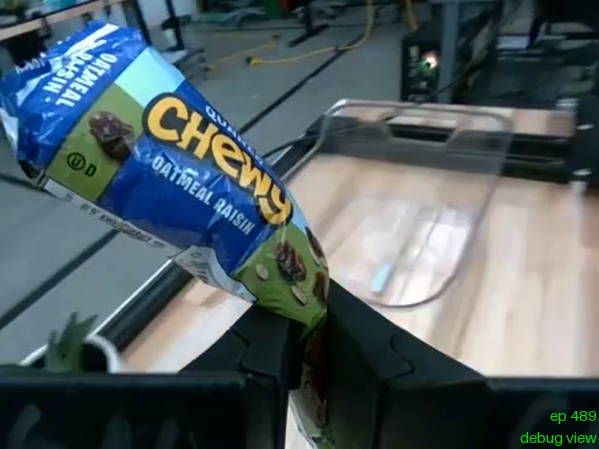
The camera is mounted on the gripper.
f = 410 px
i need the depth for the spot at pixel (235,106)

The z-distance from the camera to the spot at pixel (235,106) is 301 centimeters.

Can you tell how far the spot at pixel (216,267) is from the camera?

The depth of the spot at pixel (216,267) is 8 centimeters.

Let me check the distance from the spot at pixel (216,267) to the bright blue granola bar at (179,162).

The distance from the spot at pixel (216,267) to the bright blue granola bar at (179,162) is 2 centimeters.

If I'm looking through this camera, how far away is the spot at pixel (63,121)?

The photo places the spot at pixel (63,121) at a depth of 6 centimeters.

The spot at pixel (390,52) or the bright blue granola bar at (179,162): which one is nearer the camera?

When the spot at pixel (390,52) and the bright blue granola bar at (179,162) are compared by distance to the camera, the closer is the bright blue granola bar at (179,162).

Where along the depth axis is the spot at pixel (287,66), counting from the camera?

From the lens, the spot at pixel (287,66) is about 361 centimeters away.

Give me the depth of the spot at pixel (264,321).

The camera is separated from the spot at pixel (264,321) by 8 centimeters.

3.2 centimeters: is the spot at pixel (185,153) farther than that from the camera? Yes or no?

yes

